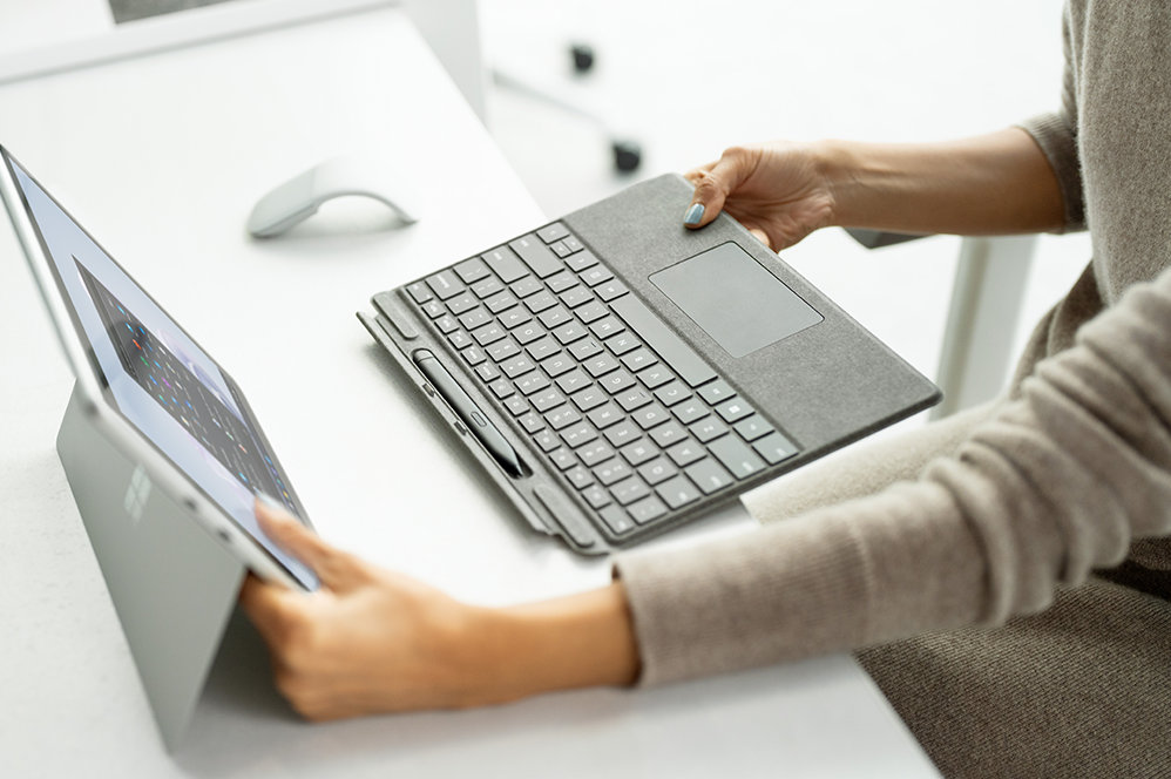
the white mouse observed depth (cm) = 119.1
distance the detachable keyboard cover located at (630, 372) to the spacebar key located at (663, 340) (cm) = 3.3
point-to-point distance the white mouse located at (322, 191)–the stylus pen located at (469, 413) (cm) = 26.2
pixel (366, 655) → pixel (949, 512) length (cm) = 30.8
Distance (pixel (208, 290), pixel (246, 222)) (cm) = 8.5
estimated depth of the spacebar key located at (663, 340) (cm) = 104.2
